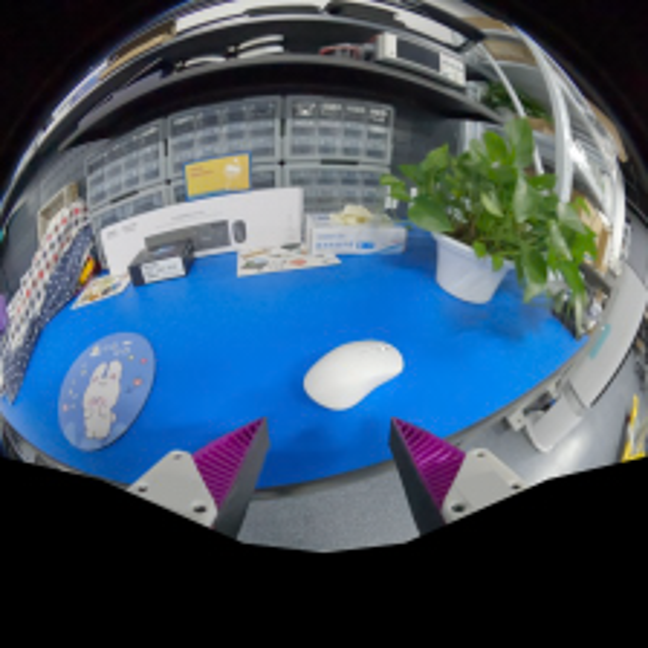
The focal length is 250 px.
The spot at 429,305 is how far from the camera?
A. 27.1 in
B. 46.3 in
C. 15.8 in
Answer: C
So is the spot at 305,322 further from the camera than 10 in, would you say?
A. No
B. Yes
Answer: B
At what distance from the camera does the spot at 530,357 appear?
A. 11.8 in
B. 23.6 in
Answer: A
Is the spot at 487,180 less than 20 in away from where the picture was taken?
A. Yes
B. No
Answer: A
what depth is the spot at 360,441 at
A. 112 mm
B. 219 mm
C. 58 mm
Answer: B
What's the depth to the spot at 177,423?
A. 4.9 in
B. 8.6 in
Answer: B
